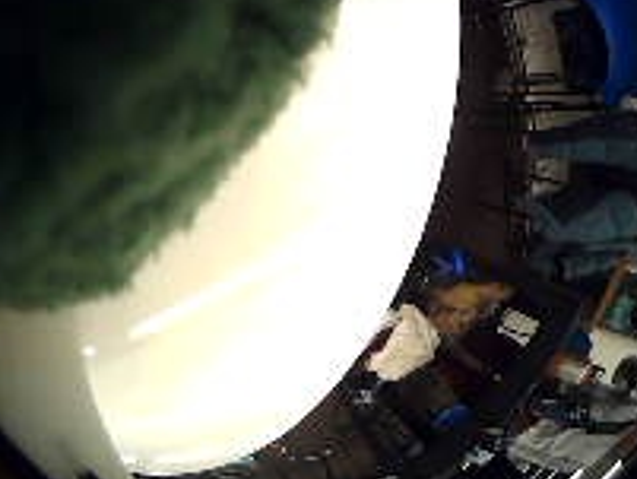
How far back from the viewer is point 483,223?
1.500 metres

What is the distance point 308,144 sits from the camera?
0.083m

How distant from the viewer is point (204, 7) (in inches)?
2.10

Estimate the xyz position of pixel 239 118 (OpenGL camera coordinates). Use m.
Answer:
(-0.030, 0.041, -0.076)

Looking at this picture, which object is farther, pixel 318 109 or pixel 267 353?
pixel 267 353

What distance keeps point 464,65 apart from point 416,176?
1.486 m

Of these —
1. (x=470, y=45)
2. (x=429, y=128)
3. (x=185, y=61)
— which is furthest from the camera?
(x=470, y=45)

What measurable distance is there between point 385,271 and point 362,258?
1.8 cm

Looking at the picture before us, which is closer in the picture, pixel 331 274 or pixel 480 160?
pixel 331 274

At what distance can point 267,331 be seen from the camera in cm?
11.2

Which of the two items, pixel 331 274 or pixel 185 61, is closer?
pixel 185 61

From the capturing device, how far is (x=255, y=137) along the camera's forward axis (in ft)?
0.259

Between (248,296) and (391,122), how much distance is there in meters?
0.096

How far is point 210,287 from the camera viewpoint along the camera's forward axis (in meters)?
0.093

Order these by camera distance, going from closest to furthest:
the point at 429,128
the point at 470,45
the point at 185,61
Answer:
1. the point at 185,61
2. the point at 429,128
3. the point at 470,45

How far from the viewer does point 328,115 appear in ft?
0.264

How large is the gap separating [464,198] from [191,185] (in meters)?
1.543

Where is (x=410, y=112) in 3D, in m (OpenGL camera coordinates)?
(0.043, 0.055, -0.092)

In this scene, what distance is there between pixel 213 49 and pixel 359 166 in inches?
2.92

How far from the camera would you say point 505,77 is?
1141 millimetres

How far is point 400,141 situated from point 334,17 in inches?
2.43

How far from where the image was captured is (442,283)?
924 mm

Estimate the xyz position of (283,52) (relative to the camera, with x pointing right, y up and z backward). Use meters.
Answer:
(-0.014, 0.068, -0.070)
